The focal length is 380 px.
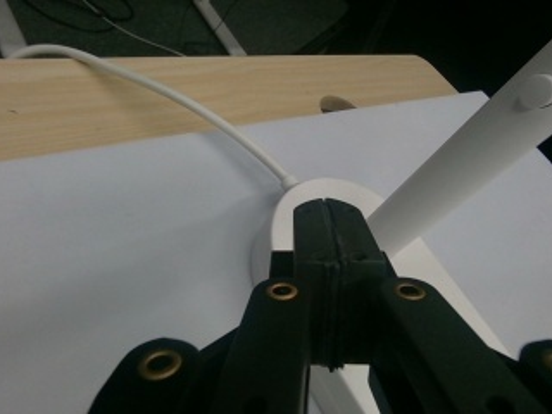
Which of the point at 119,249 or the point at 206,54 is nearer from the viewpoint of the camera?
the point at 119,249

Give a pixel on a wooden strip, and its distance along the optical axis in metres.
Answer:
(97, 107), 0.247 metres

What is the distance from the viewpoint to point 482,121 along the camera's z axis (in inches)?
4.76

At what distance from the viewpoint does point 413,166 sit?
0.315 metres

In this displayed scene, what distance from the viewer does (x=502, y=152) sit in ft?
0.396

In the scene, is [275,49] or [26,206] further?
[275,49]

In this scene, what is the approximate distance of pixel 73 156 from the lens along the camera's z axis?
0.642 feet

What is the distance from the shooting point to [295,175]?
0.833 feet

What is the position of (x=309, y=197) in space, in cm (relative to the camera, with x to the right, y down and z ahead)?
(1.8, -0.5, 20.2)

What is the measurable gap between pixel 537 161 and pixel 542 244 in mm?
145

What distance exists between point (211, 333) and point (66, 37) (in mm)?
1376

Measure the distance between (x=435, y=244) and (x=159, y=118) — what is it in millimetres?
216

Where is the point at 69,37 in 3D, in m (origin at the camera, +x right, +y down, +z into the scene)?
(-0.666, -0.550, 1.229)

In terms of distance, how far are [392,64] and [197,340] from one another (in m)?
0.428

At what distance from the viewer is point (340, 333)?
0.077 m

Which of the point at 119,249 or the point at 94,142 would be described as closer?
the point at 119,249

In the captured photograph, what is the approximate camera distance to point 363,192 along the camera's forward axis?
221mm

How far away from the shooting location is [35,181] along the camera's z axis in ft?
0.591
